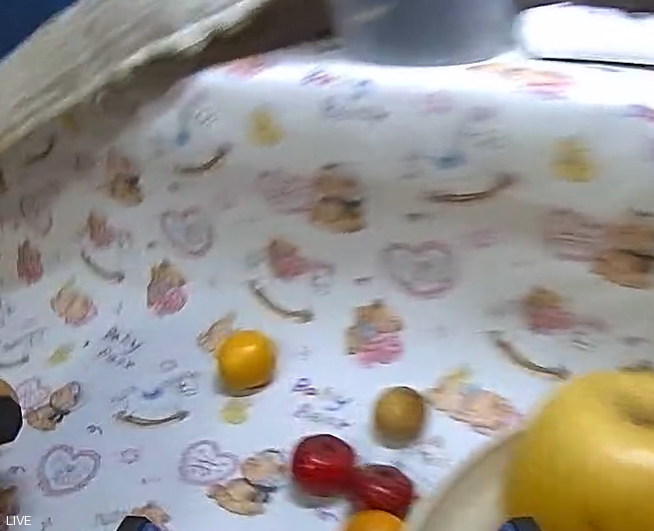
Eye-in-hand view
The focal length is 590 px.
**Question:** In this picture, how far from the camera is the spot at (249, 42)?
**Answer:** 28.0 centimeters

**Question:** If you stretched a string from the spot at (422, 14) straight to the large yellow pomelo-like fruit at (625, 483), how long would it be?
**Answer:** 18.8 centimeters

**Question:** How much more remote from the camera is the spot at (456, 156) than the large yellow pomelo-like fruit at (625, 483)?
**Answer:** 9.5 centimeters

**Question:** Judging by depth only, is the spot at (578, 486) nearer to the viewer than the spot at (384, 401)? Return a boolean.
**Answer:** true

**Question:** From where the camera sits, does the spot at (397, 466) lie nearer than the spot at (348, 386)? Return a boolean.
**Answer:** true

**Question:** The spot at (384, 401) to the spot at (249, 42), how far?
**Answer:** 18.7 centimeters

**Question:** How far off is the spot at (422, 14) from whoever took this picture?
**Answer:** 22.2 centimeters

